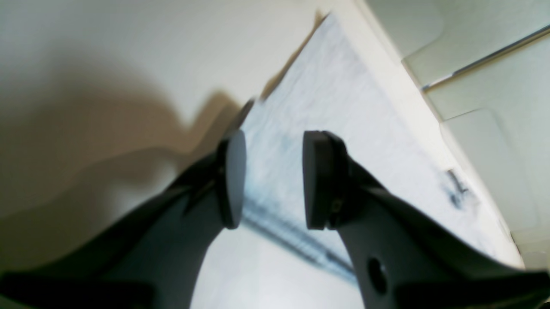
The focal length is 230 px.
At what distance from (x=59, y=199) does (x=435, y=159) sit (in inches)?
22.00

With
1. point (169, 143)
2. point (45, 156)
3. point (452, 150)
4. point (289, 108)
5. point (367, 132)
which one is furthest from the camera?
point (452, 150)

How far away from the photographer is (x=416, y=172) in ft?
1.22

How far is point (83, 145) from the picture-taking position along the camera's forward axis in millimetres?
106

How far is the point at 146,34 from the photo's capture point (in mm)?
149

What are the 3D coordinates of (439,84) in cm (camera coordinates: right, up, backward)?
(41.3, 18.8, -60.0)

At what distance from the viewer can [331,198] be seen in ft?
0.29

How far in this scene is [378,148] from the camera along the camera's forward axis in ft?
1.02

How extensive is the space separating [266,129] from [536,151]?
0.79m

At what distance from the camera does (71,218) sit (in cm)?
9.5

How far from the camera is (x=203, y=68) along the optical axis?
0.17m

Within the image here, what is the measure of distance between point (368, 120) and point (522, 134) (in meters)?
0.57

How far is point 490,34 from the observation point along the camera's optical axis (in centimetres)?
50.5

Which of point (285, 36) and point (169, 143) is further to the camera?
point (285, 36)

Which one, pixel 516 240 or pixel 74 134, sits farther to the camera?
pixel 516 240

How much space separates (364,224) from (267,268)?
92mm

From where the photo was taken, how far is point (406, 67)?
0.60 m

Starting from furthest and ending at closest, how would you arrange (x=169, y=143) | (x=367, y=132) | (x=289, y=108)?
1. (x=367, y=132)
2. (x=289, y=108)
3. (x=169, y=143)

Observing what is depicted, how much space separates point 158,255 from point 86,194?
67mm

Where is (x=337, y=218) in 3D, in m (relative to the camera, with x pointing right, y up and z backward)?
(0.024, -0.025, -0.096)

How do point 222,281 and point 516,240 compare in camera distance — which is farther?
point 516,240

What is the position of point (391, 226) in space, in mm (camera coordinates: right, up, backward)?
(31, -19, -64)

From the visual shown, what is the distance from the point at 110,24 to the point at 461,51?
687 millimetres
